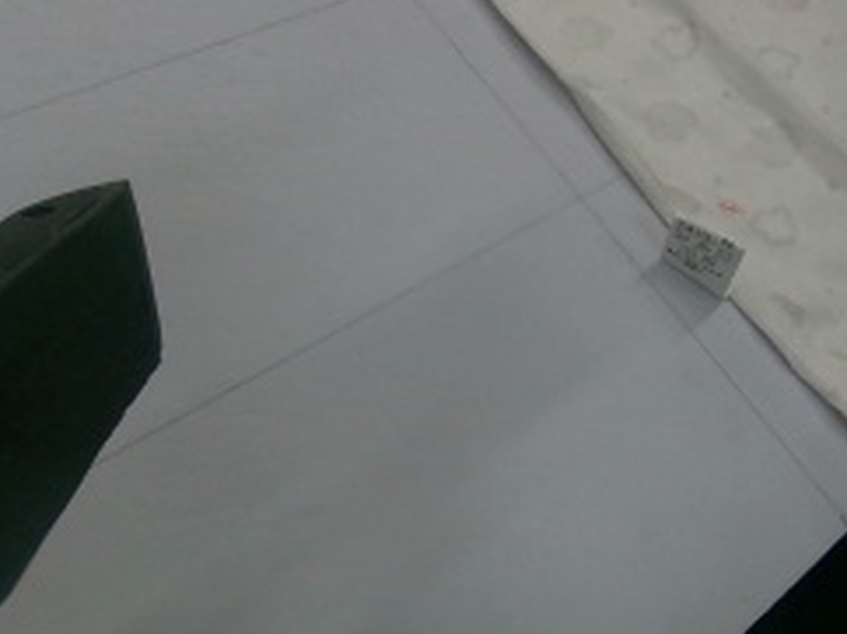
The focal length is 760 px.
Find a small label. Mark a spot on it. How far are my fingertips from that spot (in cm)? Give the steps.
Where the fingertips would meet: pixel (488, 251), depth ~ 10.8 cm
Small label: pixel (701, 253), depth ~ 19.7 cm
Ahead = object depth - fingertip depth = 19.7 - 10.8 = 8.9 cm
Right of the fingertips ~ 5.9 cm
Down from the fingertips ~ -0.3 cm
Distance = sqrt(ahead**2 + right**2 + down**2) = sqrt(8.9**2 + 5.9**2 + (-0.3)**2) = 10.7 cm
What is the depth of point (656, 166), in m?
0.22
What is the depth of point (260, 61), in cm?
21.5
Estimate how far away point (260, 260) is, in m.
0.19
